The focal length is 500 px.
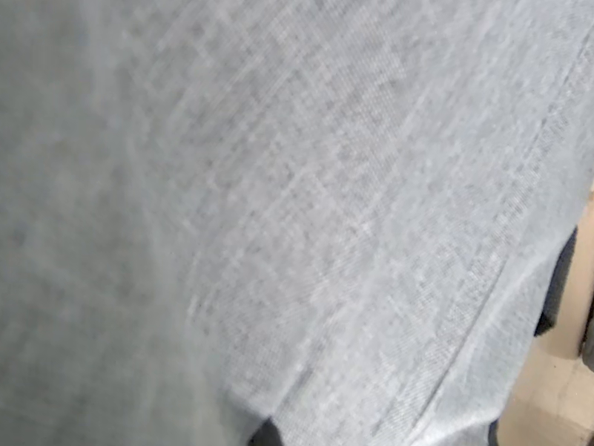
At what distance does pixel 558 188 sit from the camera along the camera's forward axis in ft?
0.541

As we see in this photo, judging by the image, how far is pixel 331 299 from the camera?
0.330 ft

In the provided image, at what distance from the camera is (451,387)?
0.500 ft

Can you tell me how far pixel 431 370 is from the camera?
14.0 centimetres

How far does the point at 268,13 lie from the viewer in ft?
0.217

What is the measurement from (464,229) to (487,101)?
0.030m

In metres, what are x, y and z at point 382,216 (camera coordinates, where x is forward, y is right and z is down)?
(0.102, 0.016, -0.002)

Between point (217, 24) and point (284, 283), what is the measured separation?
0.044 metres

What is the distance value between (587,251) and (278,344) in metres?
0.342

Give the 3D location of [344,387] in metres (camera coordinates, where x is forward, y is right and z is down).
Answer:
(0.115, 0.010, 0.033)

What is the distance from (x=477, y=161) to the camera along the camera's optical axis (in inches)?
4.78

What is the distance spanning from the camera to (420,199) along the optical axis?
0.109 m

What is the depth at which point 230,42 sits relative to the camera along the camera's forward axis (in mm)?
64

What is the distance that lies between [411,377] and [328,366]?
0.035 meters

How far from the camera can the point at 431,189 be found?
0.364 ft

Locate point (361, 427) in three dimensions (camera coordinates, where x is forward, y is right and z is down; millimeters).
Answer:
(125, 14, 45)

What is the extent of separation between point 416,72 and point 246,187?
0.132ft
